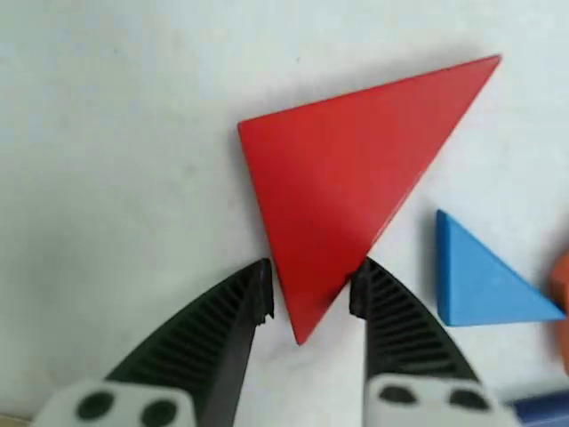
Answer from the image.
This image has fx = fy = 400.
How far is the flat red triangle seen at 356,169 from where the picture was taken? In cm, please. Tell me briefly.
About 12 centimetres from the camera.
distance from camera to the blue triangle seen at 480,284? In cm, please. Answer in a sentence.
Its depth is about 13 centimetres.
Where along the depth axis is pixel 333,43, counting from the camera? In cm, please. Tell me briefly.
12 centimetres.
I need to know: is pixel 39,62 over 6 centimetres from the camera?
yes
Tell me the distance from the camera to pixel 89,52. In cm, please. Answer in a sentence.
It's 12 centimetres away.
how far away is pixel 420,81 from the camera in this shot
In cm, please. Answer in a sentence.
The depth is 11 centimetres.
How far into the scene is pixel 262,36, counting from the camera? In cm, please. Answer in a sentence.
Its depth is about 12 centimetres.
